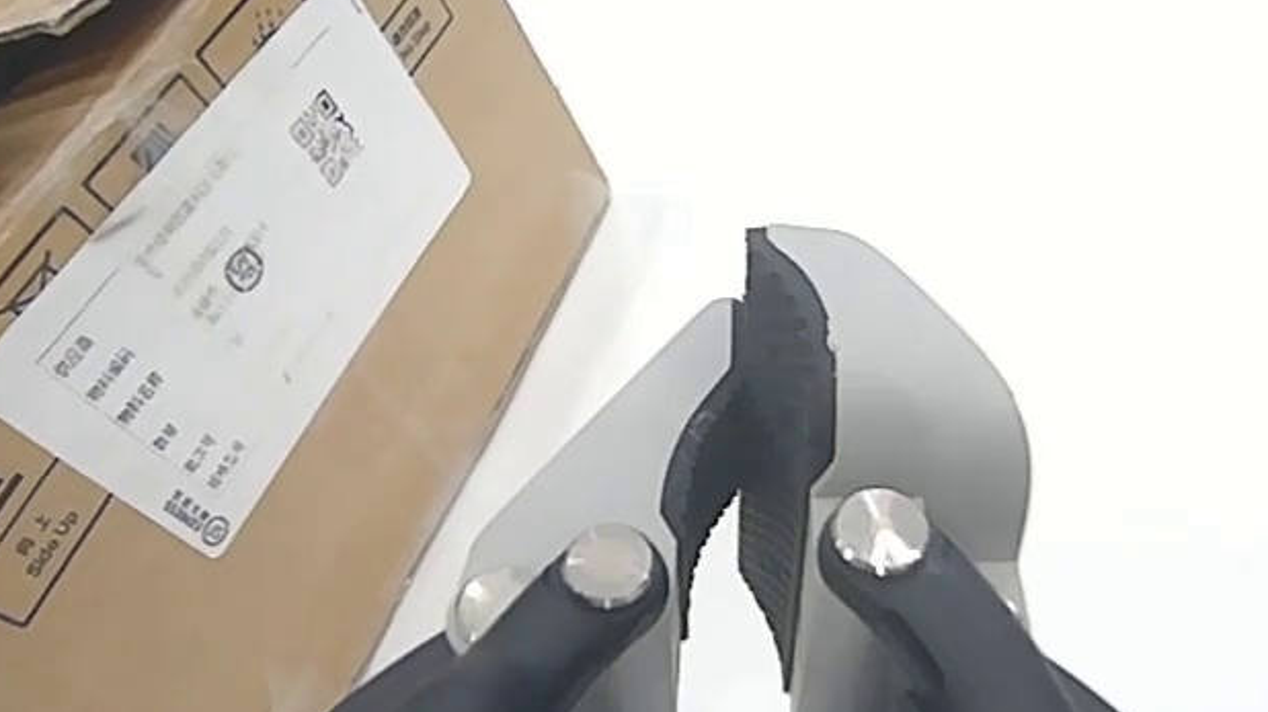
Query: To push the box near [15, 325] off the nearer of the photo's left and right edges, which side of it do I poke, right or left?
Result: Right.
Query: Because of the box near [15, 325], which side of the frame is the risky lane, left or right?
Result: Left.
